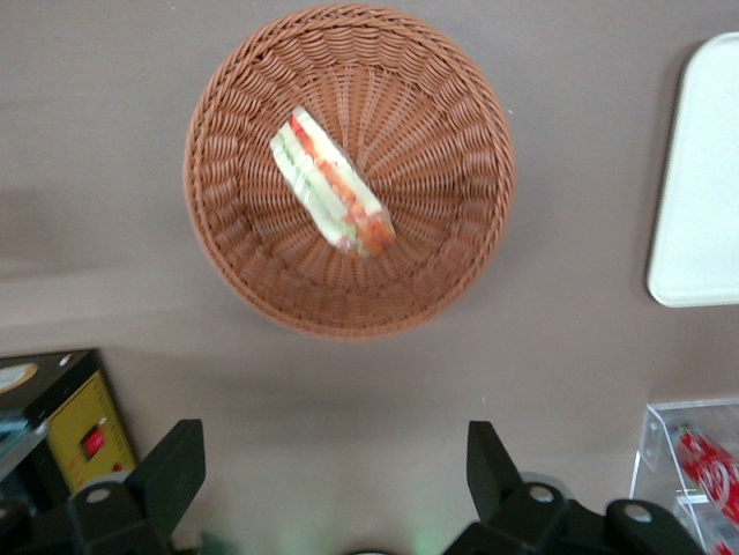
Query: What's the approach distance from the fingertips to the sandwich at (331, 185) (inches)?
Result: 8.4
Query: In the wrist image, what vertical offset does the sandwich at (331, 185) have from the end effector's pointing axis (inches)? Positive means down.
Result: -3.8
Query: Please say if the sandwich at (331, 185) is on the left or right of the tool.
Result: left
